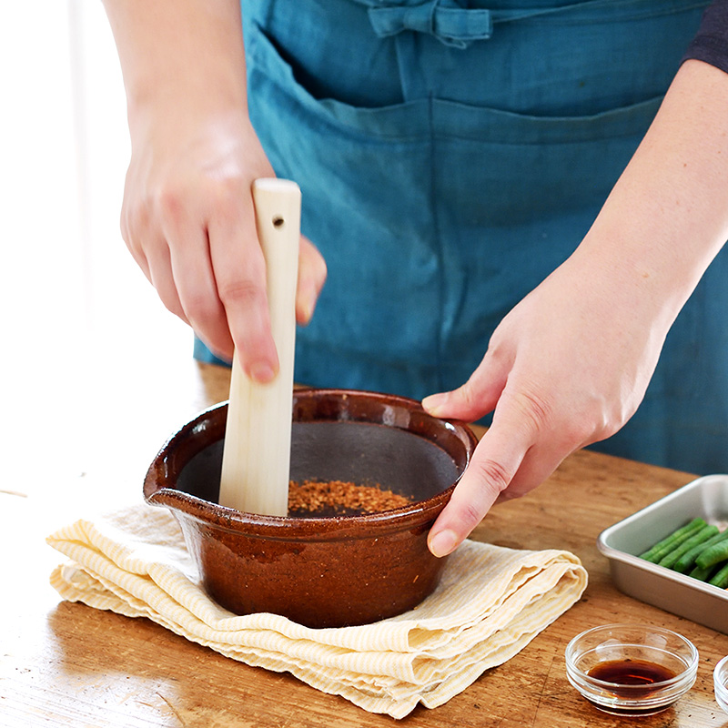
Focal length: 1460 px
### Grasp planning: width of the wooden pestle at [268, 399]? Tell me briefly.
Somewhere near 2.9 centimeters.

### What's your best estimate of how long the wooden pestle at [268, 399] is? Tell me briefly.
Roughly 16.5 centimeters.

